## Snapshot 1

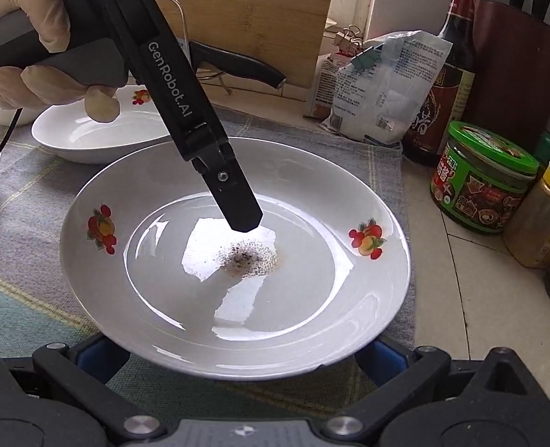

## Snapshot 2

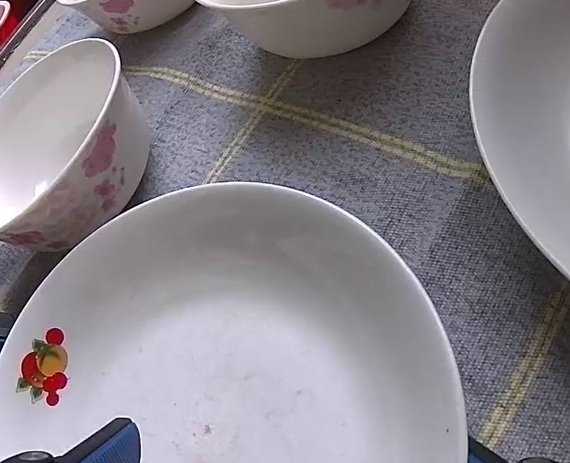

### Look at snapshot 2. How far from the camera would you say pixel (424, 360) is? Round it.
5 in.

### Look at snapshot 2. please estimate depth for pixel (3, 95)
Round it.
10 in.

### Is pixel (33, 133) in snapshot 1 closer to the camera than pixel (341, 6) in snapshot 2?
No.

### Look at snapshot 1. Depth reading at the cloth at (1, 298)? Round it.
6 in.

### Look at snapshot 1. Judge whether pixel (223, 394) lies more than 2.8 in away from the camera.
Yes.

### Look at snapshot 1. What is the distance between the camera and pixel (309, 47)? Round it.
15 in.

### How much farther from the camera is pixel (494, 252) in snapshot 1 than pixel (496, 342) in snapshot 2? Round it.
5 in.

